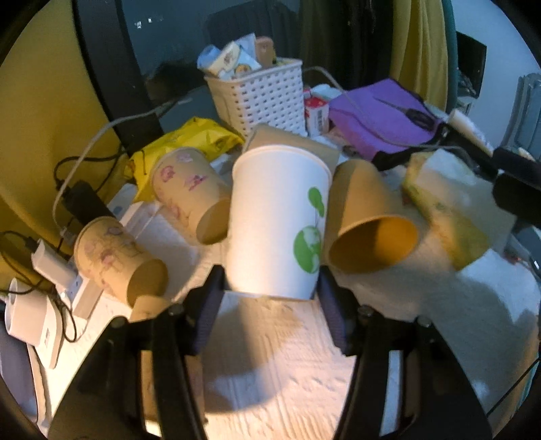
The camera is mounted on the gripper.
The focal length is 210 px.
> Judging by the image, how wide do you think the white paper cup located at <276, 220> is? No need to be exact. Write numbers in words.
Five centimetres
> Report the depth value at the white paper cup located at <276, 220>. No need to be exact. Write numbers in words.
Ten centimetres
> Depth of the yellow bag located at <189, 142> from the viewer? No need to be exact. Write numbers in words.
Twenty-one centimetres
